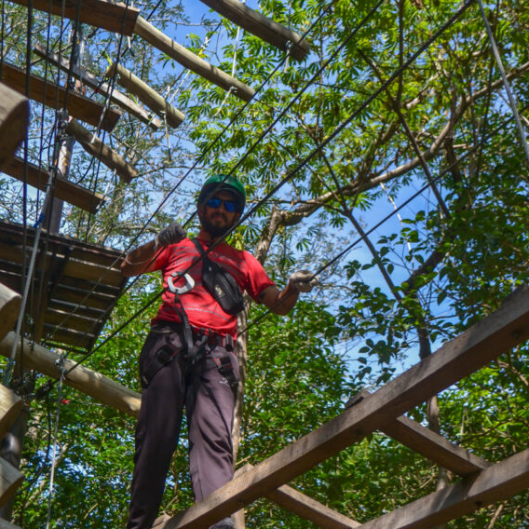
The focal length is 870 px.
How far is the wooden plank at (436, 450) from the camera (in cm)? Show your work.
Edge pixels: (390, 422), (479, 472)
Real size ~ 35.4 cm
Size in the image = sqrt((479 - 390)**2 + (472 - 422)**2) = 102 px
Distance = focal length * real size / size in the image = 870 * 35.4 / 102 = 301.9 cm
